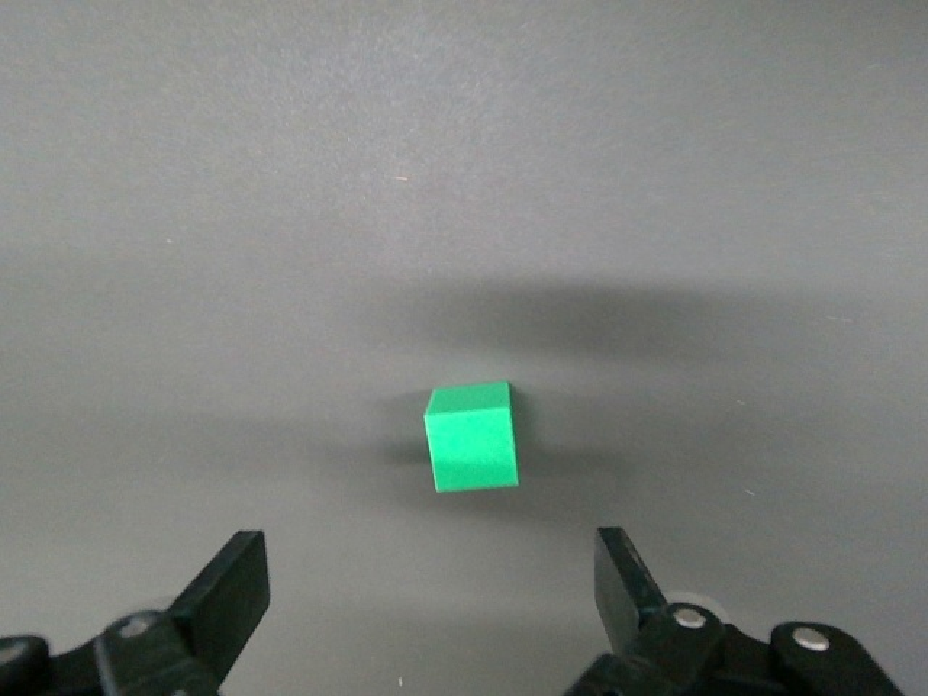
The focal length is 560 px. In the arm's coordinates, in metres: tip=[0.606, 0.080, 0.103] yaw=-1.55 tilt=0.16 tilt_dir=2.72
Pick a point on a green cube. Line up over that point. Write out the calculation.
Green cube: at (469, 419)
Where the gripper would land: (454, 467)
Offset right in the picture ≈ 0.006 m
Offset up in the picture ≈ 0.021 m
Picture right, in the arm's axes = (cos(yaw), sin(yaw)) = (cos(-1.55), sin(-1.55)) = (0.021, -1.000)
Picture up, in the arm's axes = (-sin(yaw), cos(yaw)) = (1.000, 0.021)
Move = offset right · picture right + offset up · picture up = 0.006 · (0.021, -1.000) + 0.021 · (1.000, 0.021) = (0.021, -0.006) m
Goal = tip + move = (0.606, 0.080) + (0.021, -0.006) = (0.627, 0.074) m
Length of the move = √(0.021² + (-0.006)²) = 0.022 m
Already lined up (within 0.02 m)? 0.022 ≥ 0.02, so no
